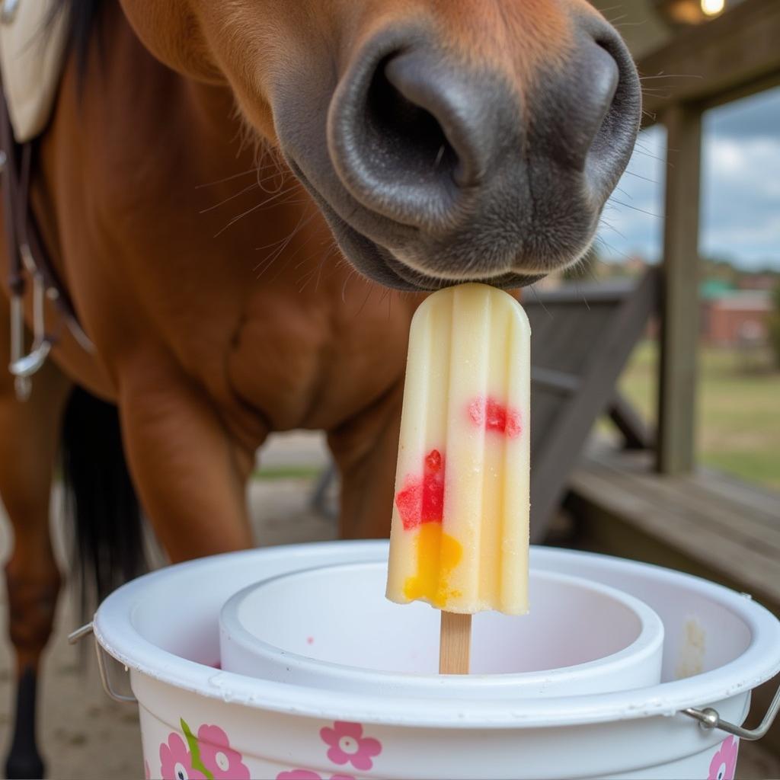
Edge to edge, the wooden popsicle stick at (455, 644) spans 1.3 centimeters.
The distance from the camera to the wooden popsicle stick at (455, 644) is 59.7 centimeters.
